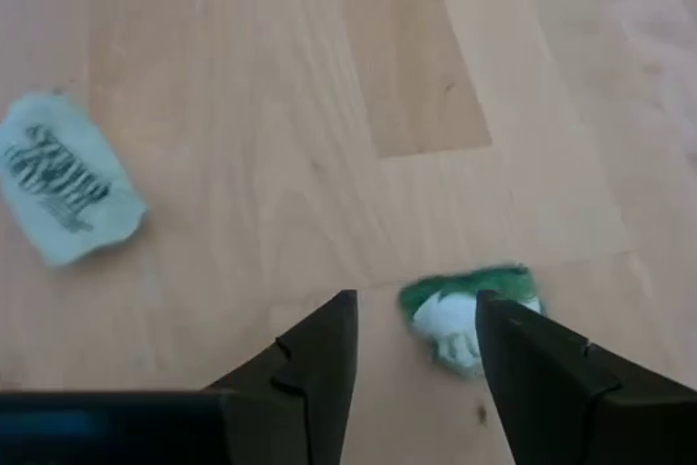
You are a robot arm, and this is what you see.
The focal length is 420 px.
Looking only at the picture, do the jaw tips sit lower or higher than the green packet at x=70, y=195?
Lower.

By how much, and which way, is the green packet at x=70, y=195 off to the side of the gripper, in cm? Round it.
10 centimetres to the left.

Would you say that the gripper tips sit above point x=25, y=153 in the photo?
No.

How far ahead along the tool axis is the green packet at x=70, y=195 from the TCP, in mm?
Around 25 millimetres.

